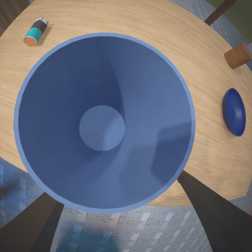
- How far the fingers are from the battery @ [35, 32] (centimeters)?
- ~23.2 centimetres
- How far the fingers are from the cylinder @ [233, 60] (centimeters)?
- ~38.4 centimetres
- How far the fingers are from the bowl @ [234, 112] (centimeters)?
- ~28.5 centimetres
- How far the fingers are from the cup @ [104, 123] (centimeters)?
- ~6.7 centimetres
